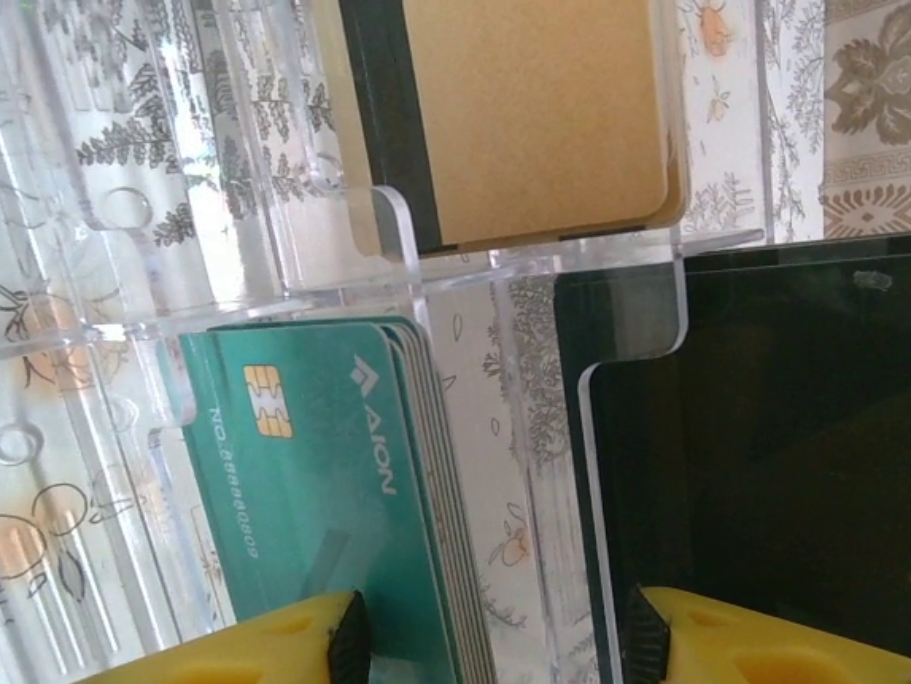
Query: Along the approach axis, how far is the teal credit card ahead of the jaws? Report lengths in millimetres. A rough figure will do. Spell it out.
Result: seven millimetres
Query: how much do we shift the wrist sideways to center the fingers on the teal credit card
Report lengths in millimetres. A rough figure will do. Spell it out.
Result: twenty-nine millimetres left
